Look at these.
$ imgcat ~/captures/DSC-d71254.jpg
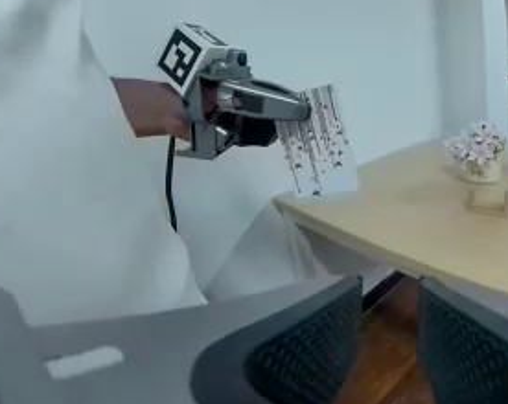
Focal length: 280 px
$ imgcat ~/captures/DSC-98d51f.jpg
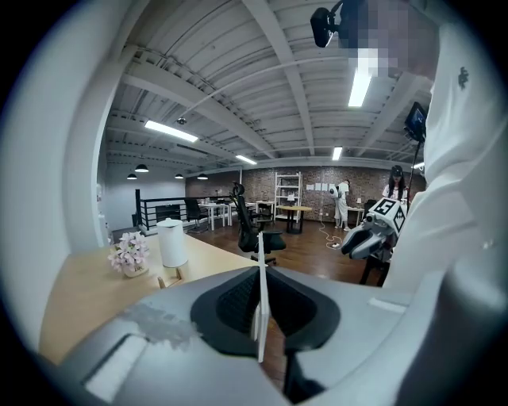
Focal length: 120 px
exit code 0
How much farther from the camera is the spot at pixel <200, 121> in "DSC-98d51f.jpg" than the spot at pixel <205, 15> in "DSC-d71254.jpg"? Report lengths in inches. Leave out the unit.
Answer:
71.6
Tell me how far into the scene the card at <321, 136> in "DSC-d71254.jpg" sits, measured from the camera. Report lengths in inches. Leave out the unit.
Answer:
12.3
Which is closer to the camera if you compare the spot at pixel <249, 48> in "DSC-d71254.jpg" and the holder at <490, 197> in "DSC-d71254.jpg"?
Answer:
holder at <490, 197> in "DSC-d71254.jpg"
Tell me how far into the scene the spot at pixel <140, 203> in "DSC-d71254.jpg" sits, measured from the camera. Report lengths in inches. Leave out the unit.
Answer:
30.3
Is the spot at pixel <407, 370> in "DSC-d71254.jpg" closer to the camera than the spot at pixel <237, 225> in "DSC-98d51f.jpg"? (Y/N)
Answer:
Y
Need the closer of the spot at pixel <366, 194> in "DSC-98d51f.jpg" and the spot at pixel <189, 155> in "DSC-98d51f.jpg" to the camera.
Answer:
spot at pixel <366, 194> in "DSC-98d51f.jpg"
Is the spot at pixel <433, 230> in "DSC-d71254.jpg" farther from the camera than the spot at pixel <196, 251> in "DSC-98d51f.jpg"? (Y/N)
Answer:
N
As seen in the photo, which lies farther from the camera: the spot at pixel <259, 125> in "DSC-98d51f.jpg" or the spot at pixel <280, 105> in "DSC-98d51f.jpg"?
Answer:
spot at pixel <259, 125> in "DSC-98d51f.jpg"
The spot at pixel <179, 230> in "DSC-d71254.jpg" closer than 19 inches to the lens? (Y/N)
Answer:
N
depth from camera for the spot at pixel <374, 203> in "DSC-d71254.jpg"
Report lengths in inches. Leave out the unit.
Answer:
27.8
